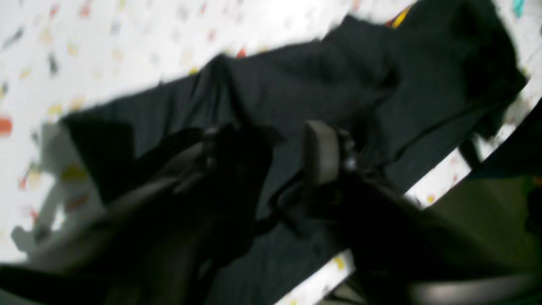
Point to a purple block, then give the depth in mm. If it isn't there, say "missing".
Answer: missing
Find the black cloth. Give the pixel, then the depth in mm. If it isn't there, say "missing".
Answer: (x=271, y=148), 161 millimeters
